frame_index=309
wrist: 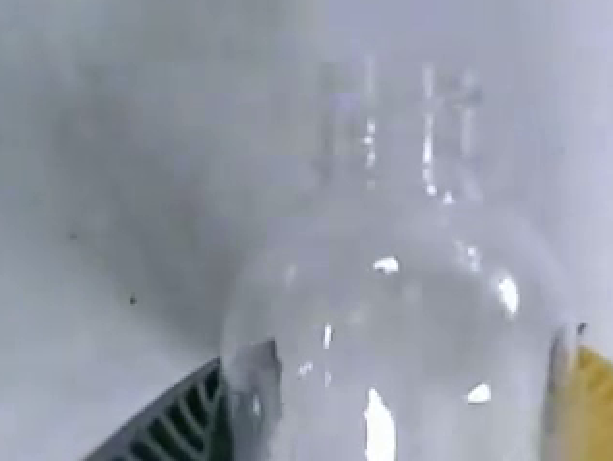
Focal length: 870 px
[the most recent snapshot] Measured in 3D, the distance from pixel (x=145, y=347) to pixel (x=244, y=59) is 45 millimetres.
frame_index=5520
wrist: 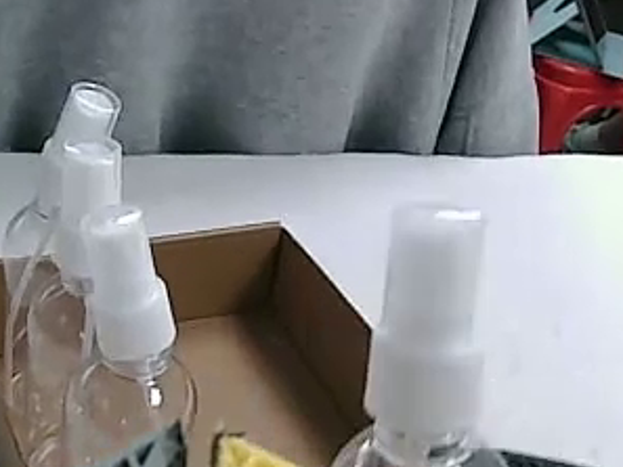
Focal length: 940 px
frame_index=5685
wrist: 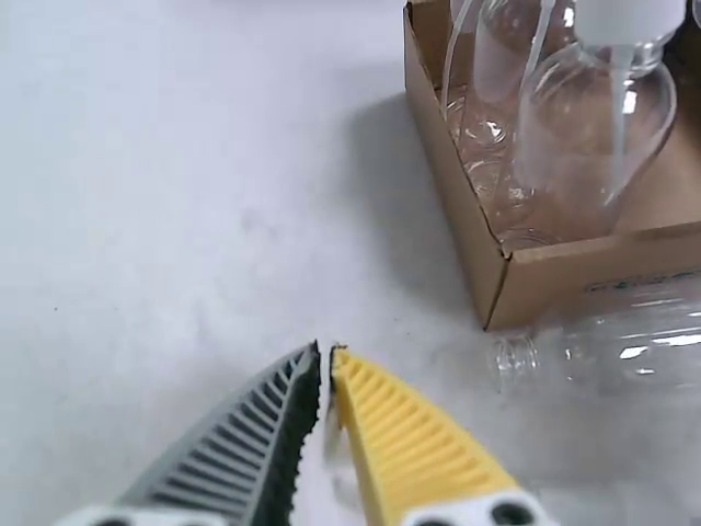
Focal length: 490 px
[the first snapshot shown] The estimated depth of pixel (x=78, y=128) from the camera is 122 millimetres.
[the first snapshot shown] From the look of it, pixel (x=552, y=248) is 136 millimetres from the camera.
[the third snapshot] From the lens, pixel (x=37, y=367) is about 205 millimetres away.
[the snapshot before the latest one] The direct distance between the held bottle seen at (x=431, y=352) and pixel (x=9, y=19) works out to 437 millimetres.
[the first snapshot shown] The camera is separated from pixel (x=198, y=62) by 121 millimetres.
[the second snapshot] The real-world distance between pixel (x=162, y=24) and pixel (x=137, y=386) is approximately 323 millimetres.
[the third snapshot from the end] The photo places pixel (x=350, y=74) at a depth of 124 millimetres.
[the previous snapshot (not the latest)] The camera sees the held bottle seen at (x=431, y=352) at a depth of 199 millimetres.
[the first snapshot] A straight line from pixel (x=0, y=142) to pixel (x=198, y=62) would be 29 millimetres long.
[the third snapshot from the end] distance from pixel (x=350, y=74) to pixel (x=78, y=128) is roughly 39 millimetres
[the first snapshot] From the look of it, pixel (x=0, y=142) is 121 millimetres from the camera.
